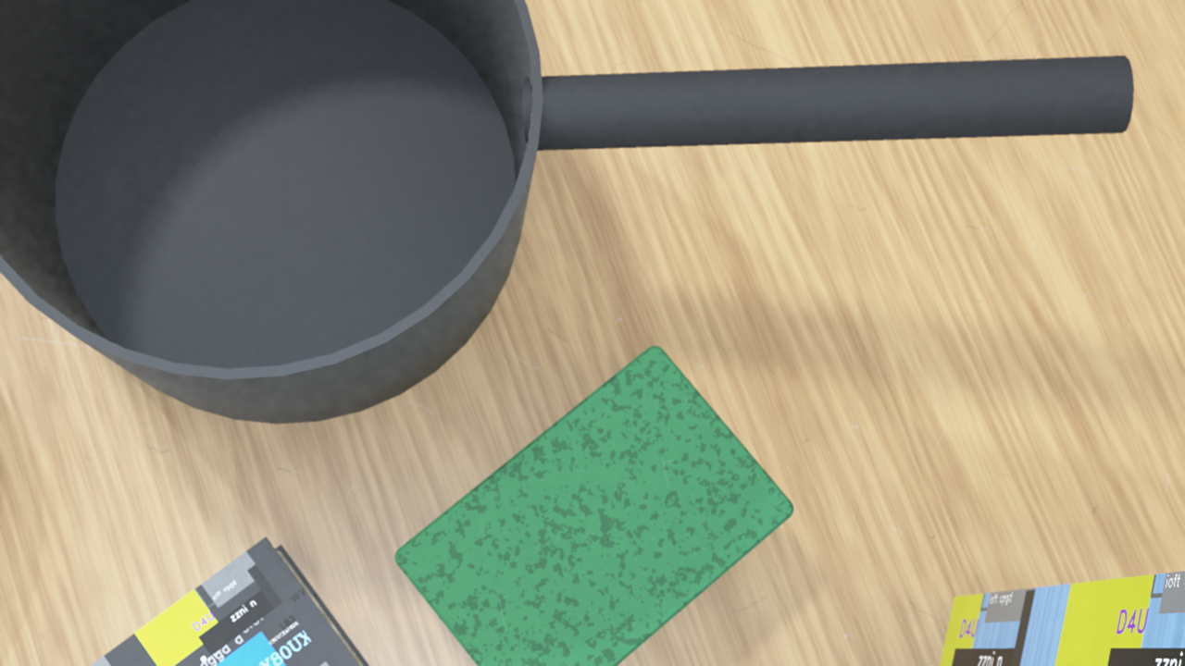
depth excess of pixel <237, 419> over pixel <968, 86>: 7.9 centimeters.
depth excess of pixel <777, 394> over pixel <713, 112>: 8.9 centimeters.
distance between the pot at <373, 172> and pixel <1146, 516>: 29.7 centimeters.
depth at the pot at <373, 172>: 49.7 centimeters.
